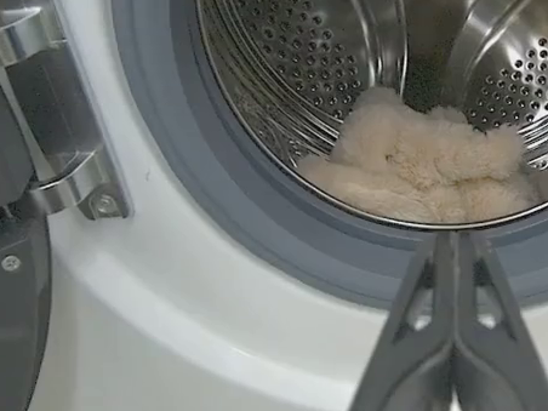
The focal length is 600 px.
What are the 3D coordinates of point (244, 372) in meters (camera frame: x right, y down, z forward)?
(-0.019, 0.111, 0.420)

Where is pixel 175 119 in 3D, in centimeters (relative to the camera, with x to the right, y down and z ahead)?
(-4.9, -4.5, 34.8)

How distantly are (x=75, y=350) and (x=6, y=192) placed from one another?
14.3 cm

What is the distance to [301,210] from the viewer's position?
1.401ft

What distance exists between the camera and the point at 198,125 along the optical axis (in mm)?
350

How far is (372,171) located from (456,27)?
26.7cm

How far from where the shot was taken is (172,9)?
12.79 inches

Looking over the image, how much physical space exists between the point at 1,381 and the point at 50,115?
0.447 ft

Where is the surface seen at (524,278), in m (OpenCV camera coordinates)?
(0.153, 0.047, 0.354)

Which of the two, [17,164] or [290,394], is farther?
[290,394]

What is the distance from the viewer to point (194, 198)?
372 mm

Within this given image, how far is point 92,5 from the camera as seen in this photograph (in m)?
0.329

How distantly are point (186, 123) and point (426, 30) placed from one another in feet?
1.322

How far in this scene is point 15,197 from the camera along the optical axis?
0.325 meters

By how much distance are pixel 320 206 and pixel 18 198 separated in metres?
0.188

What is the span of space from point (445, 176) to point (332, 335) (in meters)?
0.160

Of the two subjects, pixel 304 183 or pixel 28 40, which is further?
pixel 304 183

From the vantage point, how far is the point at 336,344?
1.359 ft

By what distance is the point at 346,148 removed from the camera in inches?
19.77

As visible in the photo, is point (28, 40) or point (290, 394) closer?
point (28, 40)

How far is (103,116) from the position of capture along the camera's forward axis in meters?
0.359
